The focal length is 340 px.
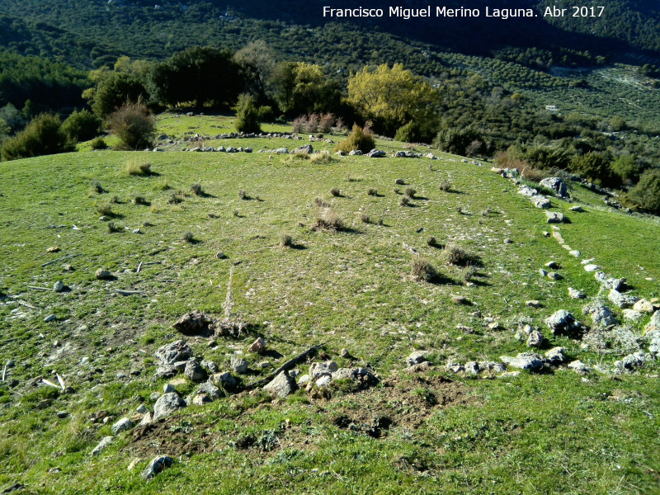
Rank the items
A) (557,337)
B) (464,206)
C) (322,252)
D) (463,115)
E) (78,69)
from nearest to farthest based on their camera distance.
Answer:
1. (557,337)
2. (322,252)
3. (464,206)
4. (463,115)
5. (78,69)

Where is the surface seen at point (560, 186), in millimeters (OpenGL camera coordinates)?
(12183, 3247, -17969)

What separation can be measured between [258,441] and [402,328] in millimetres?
3966

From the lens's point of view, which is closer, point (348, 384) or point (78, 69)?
point (348, 384)

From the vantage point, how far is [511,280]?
30.6 ft

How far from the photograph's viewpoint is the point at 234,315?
7.96 metres

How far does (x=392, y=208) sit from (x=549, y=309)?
759 cm

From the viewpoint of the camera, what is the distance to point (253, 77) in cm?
5659

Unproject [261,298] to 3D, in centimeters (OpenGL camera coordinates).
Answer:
(-174, -130, -872)

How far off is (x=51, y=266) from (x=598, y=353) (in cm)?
1382

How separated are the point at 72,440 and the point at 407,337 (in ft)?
19.5

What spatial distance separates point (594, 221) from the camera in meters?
12.8

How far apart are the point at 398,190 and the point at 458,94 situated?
71.8 meters

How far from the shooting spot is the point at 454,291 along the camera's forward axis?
8906mm

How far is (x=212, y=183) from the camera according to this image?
18297 millimetres

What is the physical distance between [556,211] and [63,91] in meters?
86.1

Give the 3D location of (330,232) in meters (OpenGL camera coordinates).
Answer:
(0.02, 0.56, -12.37)

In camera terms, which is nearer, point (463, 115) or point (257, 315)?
point (257, 315)

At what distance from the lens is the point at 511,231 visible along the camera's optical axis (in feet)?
40.0

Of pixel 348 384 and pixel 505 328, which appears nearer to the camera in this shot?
pixel 348 384

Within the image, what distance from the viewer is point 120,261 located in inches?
409

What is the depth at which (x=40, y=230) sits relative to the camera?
485 inches

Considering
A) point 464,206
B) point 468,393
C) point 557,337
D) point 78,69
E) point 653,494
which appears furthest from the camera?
point 78,69
